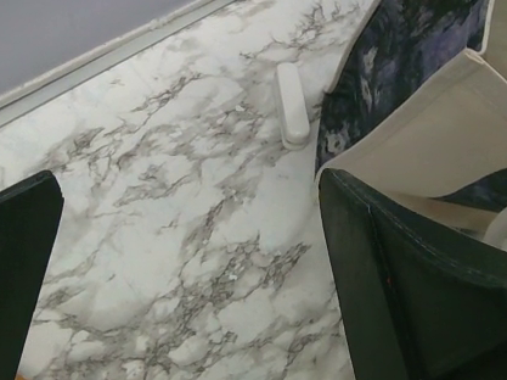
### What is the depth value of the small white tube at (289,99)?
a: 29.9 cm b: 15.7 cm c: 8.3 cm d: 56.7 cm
d

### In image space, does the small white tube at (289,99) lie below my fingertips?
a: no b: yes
a

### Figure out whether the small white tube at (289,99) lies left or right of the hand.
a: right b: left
a

